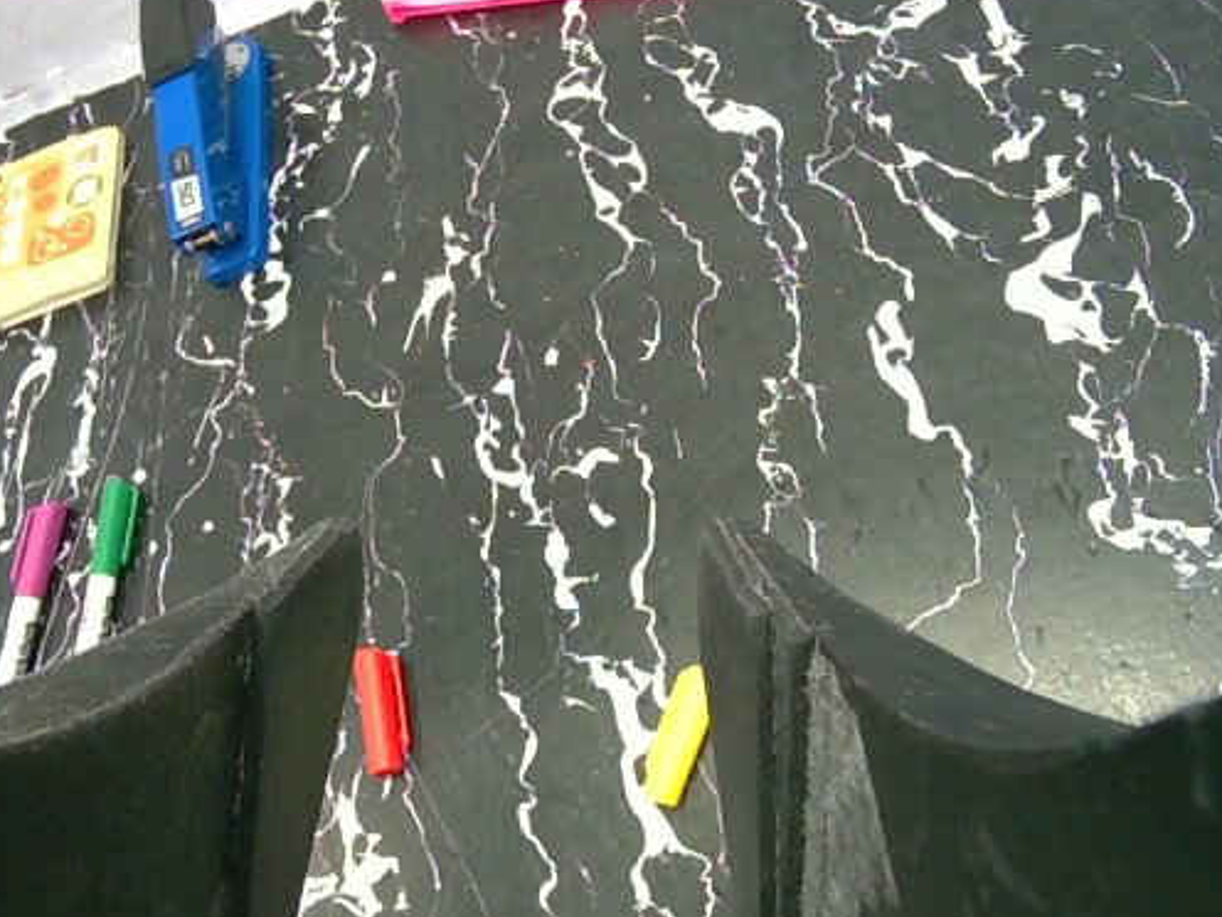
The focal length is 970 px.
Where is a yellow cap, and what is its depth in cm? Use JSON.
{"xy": [686, 721], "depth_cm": 28.7}
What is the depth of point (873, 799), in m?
0.067
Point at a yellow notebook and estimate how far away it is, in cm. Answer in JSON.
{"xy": [50, 228], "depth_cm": 48.3}
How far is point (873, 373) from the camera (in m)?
0.321
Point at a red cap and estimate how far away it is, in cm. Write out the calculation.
Pixel: (378, 671)
Endpoints: (375, 649), (392, 771)
Span in pixels = √((392 - 375)² + (771 - 649)²) = 123 px
True span ≈ 4.0 cm
Depth = focal length × true span / span in pixels = 970 × 4.0 / 123 = 31.5 cm
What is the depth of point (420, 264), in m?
0.407
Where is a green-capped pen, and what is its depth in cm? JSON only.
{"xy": [121, 499], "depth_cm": 39.6}
